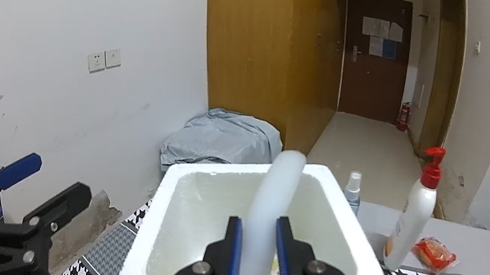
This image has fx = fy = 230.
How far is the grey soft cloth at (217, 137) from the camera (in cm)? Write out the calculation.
True size ≈ 68.3 cm
Edge pixels: (164, 141), (279, 133)
Size in the image = √((279 − 164)² + (141 − 133)²) = 115 px
Depth = focal length × true size / size in the image = 230 × 68.3 / 115 = 136.6 cm
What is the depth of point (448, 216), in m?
1.186
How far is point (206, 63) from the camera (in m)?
1.446
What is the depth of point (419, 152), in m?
2.323
